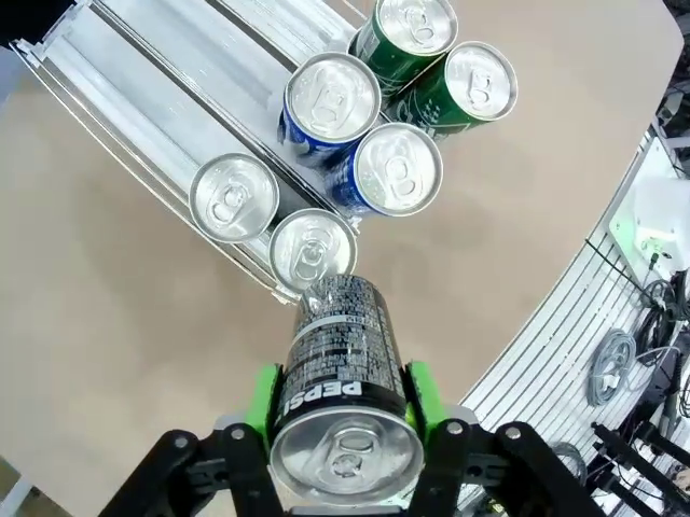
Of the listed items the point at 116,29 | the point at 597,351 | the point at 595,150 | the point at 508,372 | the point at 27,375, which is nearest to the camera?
the point at 116,29

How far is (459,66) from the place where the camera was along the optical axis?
0.207m

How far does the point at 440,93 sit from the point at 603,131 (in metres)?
0.321

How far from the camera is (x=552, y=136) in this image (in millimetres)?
378

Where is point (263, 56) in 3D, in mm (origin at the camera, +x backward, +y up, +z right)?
(-309, 184, -75)

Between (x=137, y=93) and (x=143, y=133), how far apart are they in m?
0.040

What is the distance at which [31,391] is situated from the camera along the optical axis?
316mm

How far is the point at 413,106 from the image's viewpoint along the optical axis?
26.0 centimetres

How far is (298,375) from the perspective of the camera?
0.413 ft

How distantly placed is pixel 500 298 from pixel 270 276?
24.1cm

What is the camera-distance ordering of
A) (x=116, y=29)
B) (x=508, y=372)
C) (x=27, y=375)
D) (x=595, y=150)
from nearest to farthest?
(x=116, y=29) → (x=27, y=375) → (x=595, y=150) → (x=508, y=372)

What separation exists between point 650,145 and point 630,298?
30.2 centimetres

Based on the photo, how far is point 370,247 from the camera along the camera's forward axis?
1.181 feet

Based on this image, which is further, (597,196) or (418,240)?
(597,196)

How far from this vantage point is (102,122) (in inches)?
11.58

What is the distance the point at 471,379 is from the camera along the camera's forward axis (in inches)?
15.80

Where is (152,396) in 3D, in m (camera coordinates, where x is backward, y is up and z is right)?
(-0.344, -0.138, -0.197)

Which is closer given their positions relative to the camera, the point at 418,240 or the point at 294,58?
the point at 294,58

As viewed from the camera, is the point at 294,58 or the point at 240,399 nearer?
the point at 294,58

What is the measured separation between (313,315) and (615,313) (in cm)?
68.6

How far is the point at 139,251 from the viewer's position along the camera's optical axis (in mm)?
322

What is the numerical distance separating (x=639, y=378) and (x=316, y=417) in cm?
87.8

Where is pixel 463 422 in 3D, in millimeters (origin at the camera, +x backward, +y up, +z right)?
(-104, -47, 34)
